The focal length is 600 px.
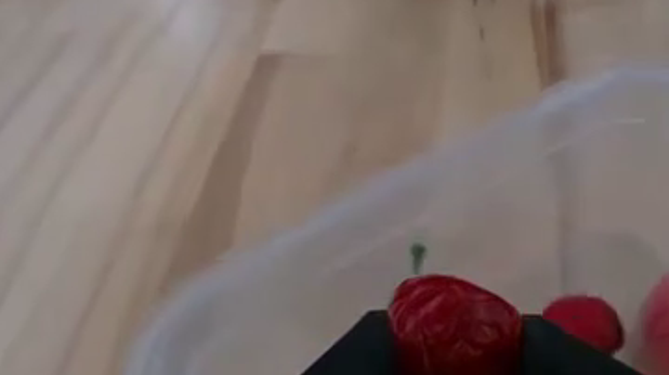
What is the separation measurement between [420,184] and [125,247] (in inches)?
4.53

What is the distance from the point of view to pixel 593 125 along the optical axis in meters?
0.23

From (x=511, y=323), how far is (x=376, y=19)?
0.25m

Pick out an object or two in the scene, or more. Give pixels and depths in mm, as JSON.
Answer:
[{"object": "dark red berry", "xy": [454, 349], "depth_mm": 91}]

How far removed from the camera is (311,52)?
0.31 meters

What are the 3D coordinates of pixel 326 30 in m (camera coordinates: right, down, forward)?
(-0.003, -0.079, 0.317)

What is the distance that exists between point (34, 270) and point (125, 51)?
5.66 inches

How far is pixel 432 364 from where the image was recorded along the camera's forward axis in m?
0.09

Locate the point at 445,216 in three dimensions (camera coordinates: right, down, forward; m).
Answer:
(0.041, 0.011, 0.217)

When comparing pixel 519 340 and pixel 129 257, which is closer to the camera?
pixel 519 340

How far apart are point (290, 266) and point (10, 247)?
0.12m

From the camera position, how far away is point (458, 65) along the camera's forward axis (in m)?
0.28

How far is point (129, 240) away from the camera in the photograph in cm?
24.0

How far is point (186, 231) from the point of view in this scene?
237 millimetres

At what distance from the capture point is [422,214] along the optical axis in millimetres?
220

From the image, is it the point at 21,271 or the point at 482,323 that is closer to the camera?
the point at 482,323

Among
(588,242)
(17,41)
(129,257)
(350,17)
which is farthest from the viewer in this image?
(17,41)

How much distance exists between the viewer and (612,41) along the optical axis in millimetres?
269
